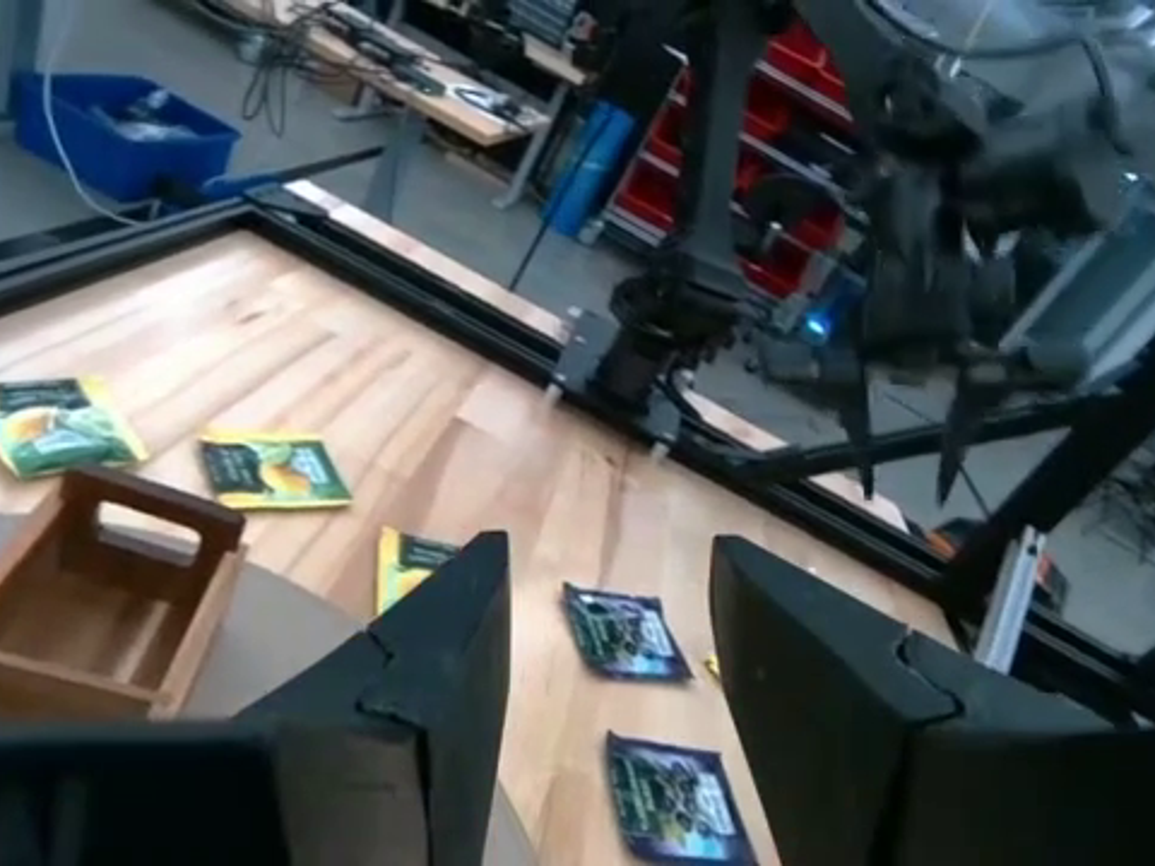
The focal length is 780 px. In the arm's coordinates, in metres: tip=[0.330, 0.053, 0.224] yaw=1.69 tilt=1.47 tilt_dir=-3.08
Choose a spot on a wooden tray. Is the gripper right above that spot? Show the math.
Wooden tray: pixel (68, 641)
Where the gripper would land: below the picture
Gap right in the picture ~ -0.113 m
Gap up in the picture ~ 0.146 m
Picture right, in the arm's axes = (cos(yaw), sin(yaw)) = (cos(1.69), sin(1.69)) = (-0.119, 0.993)
Picture up, in the arm's axes = (-sin(yaw), cos(yaw)) = (-0.993, -0.119)
Move = gap right * picture right + gap up * picture up = -0.113 * (-0.119, 0.993) + 0.146 * (-0.993, -0.119) = (-0.132, -0.130) m
Goal = tip + move = (0.330, 0.053) + (-0.132, -0.130) = (0.198, -0.077) m
Distance to move = sqrt((-0.132)**2 + (-0.130)**2) = 0.185 m
Lined up (within 0.02 m)? 0.185 >= 0.02, so no
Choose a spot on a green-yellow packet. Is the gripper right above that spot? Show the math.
Green-yellow packet: pixel (51, 424)
Where the gripper would land: below the picture
Gap right in the picture ~ -0.187 m
Gap up in the picture ~ 0.264 m
Picture right, in the arm's axes = (cos(yaw), sin(yaw)) = (cos(1.69), sin(1.69)) = (-0.119, 0.993)
Picture up, in the arm's axes = (-sin(yaw), cos(yaw)) = (-0.993, -0.119)
Move = gap right * picture right + gap up * picture up = -0.187 * (-0.119, 0.993) + 0.264 * (-0.993, -0.119) = (-0.240, -0.217) m
Goal = tip + move = (0.330, 0.053) + (-0.240, -0.217) = (0.090, -0.164) m
Distance to move = sqrt((-0.240)**2 + (-0.217)**2) = 0.324 m
Lined up (within 0.02 m)? 0.324 >= 0.02, so no
